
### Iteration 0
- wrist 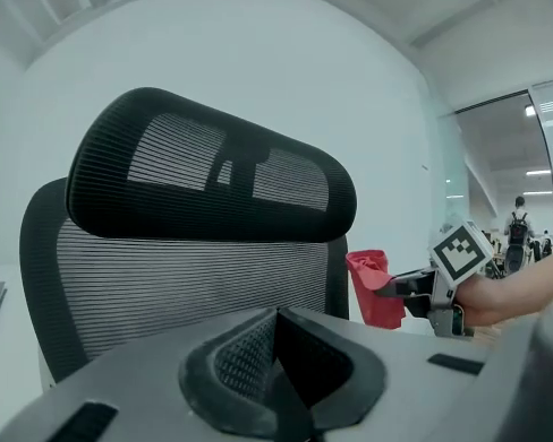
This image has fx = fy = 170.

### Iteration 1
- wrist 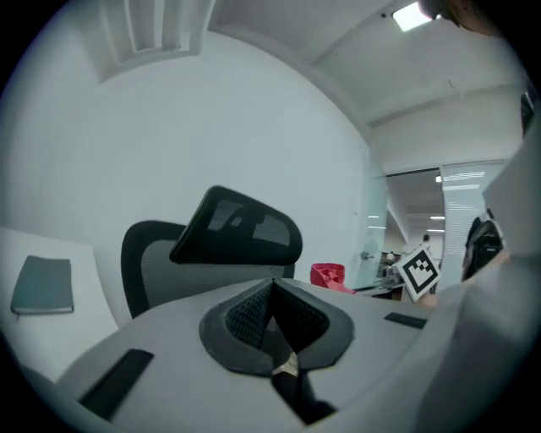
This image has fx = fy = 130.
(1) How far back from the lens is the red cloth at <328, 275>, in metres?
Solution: around 0.187 m
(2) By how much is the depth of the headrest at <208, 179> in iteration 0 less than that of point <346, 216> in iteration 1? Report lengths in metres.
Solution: 0.909 m
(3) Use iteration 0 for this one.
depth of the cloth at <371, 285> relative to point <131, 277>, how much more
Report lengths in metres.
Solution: around 0.110 m
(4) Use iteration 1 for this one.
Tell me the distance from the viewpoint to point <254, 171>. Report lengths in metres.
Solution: around 0.653 m
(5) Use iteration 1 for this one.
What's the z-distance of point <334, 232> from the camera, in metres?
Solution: around 0.996 m
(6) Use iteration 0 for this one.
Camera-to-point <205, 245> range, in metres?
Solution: around 0.204 m
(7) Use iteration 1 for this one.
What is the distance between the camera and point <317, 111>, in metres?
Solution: around 0.931 m
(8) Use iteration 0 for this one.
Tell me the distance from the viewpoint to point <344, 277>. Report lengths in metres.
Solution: around 0.356 m
